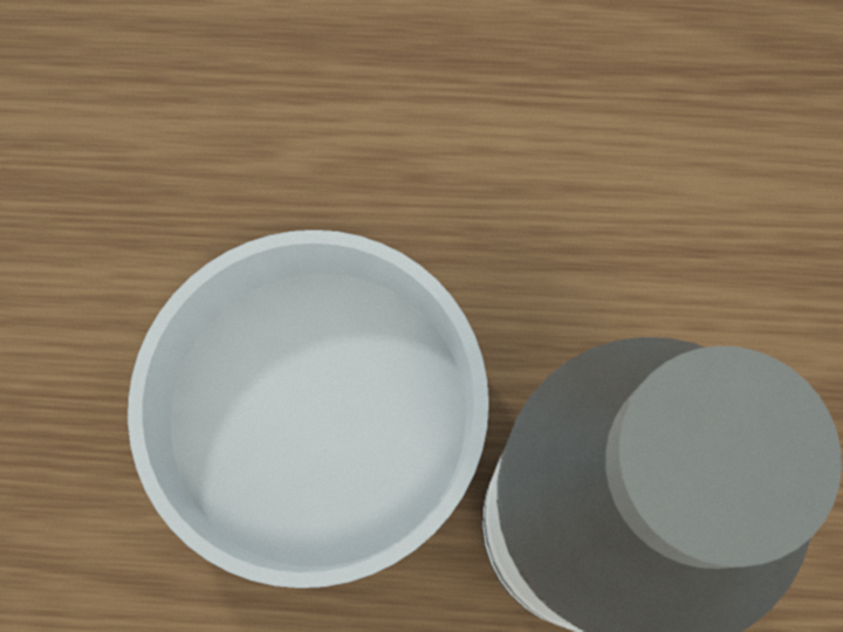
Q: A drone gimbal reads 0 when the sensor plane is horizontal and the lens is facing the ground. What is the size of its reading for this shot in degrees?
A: ~14°.
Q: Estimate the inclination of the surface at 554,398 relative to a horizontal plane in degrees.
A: ~66°.
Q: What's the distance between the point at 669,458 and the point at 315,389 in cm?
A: ~18 centimetres.
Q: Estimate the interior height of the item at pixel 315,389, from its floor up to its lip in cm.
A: ~2 centimetres.
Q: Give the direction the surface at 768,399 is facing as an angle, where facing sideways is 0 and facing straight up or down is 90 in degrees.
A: ~90°.
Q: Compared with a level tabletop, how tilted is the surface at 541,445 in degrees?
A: ~66°.
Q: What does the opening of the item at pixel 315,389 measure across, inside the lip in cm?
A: ~9 centimetres.
